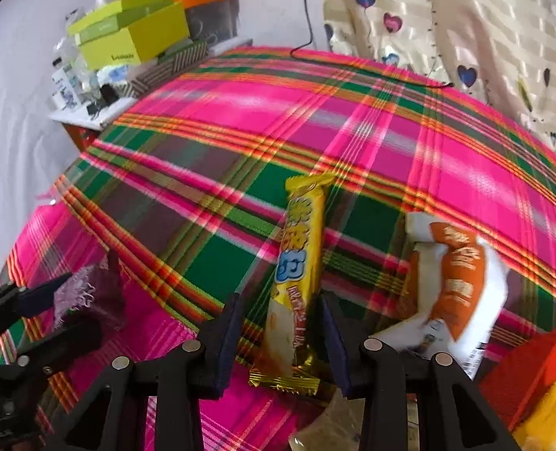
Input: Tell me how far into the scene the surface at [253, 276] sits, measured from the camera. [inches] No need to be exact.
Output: 6 inches.
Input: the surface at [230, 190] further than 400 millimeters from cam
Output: No.
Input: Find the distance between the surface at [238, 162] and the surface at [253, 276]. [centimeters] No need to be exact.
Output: 11 centimeters.
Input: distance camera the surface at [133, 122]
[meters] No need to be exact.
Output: 0.28 meters.
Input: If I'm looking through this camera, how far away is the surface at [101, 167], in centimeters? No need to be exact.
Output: 23 centimeters.
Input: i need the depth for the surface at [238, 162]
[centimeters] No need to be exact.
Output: 20 centimeters.
